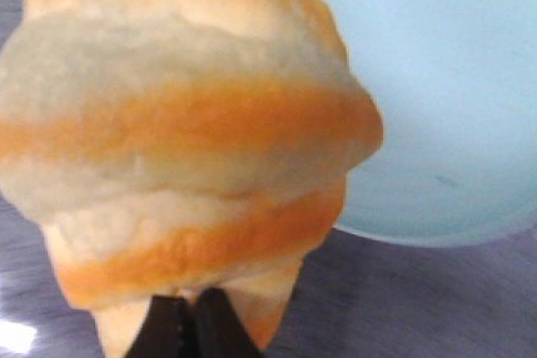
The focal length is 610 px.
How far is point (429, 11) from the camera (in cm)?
26.4
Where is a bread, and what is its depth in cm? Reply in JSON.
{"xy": [178, 117], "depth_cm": 11.5}
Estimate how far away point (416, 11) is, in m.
0.26
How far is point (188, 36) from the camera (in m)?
0.12
